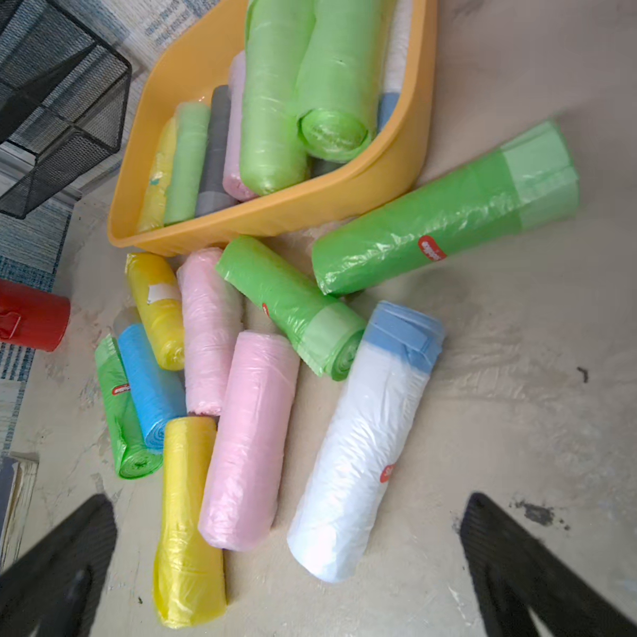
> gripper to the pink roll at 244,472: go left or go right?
left
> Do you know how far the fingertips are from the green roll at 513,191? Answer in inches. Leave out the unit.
7.3
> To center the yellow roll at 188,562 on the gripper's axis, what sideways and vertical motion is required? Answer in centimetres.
7.2 to the left; 17.8 down
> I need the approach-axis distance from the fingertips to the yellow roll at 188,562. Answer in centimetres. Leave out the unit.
9.5
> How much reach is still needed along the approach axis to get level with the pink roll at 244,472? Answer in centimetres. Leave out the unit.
11.2
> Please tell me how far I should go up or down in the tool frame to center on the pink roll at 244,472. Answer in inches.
4.3 down
